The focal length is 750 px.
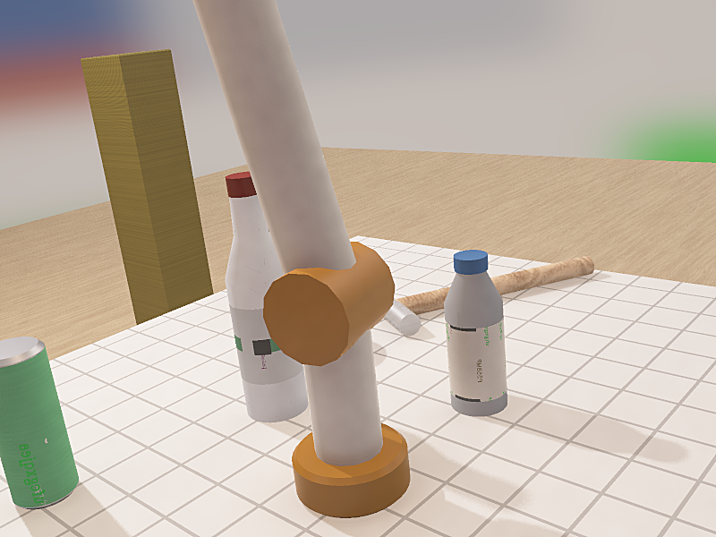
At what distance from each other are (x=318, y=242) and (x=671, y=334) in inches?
18.39

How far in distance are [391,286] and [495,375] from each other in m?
0.167

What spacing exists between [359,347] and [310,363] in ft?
0.124

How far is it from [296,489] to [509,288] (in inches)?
18.00

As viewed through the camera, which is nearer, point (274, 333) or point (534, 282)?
point (274, 333)

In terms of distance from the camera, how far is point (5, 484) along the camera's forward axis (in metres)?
0.652

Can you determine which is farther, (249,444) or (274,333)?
(249,444)

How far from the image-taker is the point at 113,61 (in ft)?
7.146

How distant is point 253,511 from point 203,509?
41mm

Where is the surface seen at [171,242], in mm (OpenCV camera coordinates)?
(-589, -81, 2369)

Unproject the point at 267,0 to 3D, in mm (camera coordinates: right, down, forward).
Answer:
(-59, -175, 489)

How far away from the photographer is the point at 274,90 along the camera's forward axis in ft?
1.615

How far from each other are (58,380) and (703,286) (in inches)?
30.29

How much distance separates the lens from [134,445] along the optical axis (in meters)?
0.693

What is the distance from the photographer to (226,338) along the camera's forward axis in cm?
91.4

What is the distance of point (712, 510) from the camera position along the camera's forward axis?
524 mm

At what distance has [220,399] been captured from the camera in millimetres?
762

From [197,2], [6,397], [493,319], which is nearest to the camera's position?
[197,2]

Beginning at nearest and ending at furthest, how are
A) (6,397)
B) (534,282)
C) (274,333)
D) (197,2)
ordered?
(197,2) → (274,333) → (6,397) → (534,282)

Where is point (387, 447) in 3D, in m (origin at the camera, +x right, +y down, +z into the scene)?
(0.023, 0.138, 0.581)

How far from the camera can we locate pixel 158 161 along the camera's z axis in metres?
2.295

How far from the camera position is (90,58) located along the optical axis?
2256 mm

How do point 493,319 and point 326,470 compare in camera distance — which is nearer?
point 326,470
